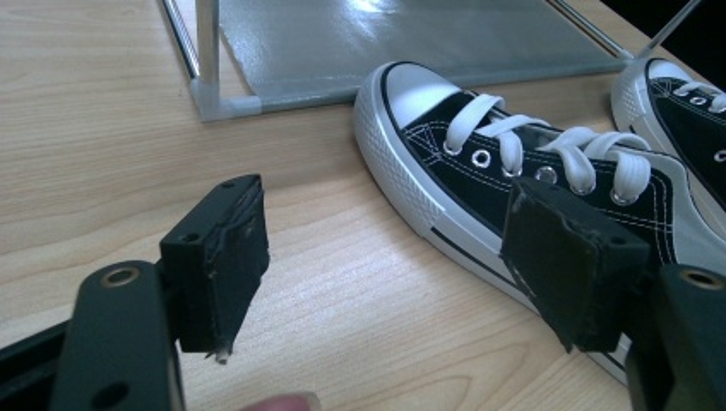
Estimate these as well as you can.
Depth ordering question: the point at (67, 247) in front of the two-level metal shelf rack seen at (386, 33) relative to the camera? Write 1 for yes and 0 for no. 1
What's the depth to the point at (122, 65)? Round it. It's about 22 centimeters away.
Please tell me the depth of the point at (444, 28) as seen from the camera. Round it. Depth: 37 centimeters.
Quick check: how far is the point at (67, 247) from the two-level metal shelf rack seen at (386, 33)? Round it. Just about 28 centimeters.
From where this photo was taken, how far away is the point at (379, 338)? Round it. Its depth is about 17 centimeters.
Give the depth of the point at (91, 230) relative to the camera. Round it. 16 centimeters or so.
